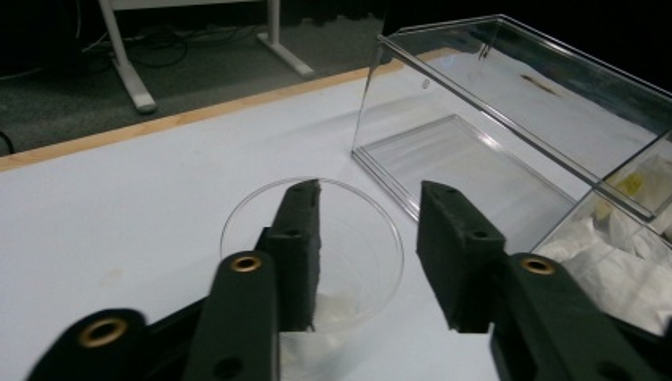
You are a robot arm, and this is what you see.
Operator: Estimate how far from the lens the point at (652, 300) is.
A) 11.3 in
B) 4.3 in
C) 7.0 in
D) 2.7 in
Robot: C
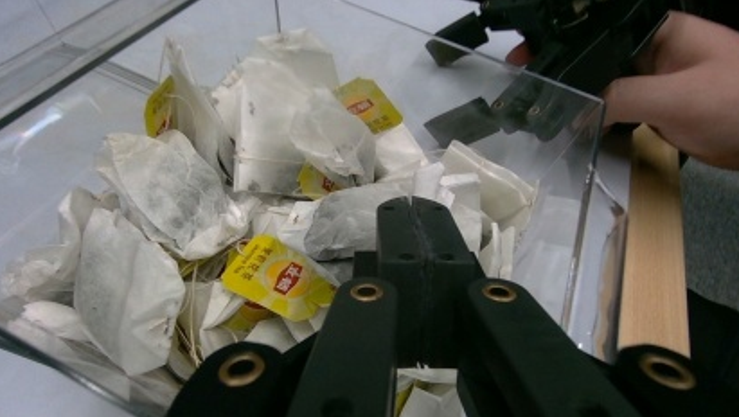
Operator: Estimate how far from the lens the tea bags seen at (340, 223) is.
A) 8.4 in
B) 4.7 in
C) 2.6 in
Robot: B
